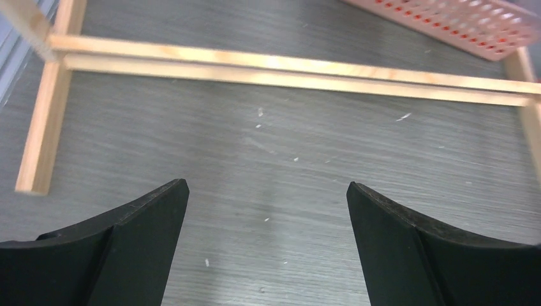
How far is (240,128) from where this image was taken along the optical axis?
30.3 cm

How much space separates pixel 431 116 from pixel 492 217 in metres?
0.143

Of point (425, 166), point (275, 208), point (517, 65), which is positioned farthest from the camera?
point (517, 65)

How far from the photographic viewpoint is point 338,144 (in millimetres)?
322

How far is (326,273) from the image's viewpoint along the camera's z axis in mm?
276

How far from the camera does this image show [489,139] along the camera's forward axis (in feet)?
1.214

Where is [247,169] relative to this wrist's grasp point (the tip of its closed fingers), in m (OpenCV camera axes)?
(-0.021, -0.002, 0.143)

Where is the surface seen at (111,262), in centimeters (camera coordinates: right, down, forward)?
(-4.5, 3.1, 7.8)

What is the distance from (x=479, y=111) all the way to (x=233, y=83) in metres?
0.342

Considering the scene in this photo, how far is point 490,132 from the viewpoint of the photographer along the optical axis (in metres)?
0.375

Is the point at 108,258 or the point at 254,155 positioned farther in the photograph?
the point at 254,155

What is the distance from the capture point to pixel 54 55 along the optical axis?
252 millimetres

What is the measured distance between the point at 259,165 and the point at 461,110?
0.295 metres

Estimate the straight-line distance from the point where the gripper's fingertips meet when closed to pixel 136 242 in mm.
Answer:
72

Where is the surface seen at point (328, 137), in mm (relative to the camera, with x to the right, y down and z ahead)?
(68, -20, 322)

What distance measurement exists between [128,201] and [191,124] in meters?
0.097

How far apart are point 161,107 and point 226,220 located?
13.7 centimetres

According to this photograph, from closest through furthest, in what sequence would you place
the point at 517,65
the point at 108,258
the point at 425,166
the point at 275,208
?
the point at 108,258, the point at 275,208, the point at 425,166, the point at 517,65

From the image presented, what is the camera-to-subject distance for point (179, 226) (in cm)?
13.6

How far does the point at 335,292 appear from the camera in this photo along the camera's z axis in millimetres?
273

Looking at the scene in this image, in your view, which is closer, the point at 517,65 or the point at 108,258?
the point at 108,258

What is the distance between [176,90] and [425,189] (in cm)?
31.1

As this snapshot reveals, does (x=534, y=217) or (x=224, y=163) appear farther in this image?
(x=534, y=217)

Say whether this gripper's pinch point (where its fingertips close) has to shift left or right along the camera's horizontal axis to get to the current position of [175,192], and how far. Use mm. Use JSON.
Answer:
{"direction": "left", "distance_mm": 42}

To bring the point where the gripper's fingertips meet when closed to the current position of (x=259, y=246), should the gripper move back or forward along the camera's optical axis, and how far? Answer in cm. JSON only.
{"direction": "forward", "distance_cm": 12.2}

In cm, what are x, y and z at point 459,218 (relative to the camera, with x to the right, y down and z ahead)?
(22.6, 7.7, 32.5)

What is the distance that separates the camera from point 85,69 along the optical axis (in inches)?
10.93
